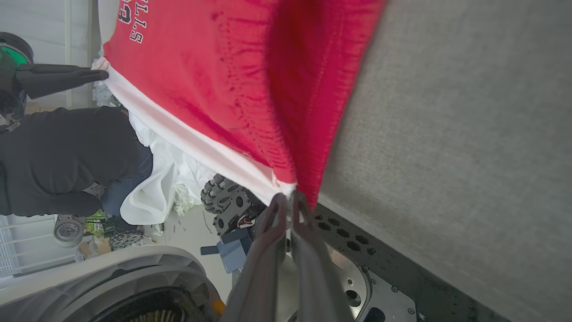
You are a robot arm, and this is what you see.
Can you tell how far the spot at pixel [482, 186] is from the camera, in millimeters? 74 millimeters
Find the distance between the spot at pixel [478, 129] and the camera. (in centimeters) 7.0 centimeters
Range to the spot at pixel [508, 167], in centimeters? 6.7 centimeters
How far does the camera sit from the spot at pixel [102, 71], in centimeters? 22.3 centimeters
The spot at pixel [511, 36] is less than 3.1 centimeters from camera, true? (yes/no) no
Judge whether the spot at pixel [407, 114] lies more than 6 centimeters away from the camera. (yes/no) yes
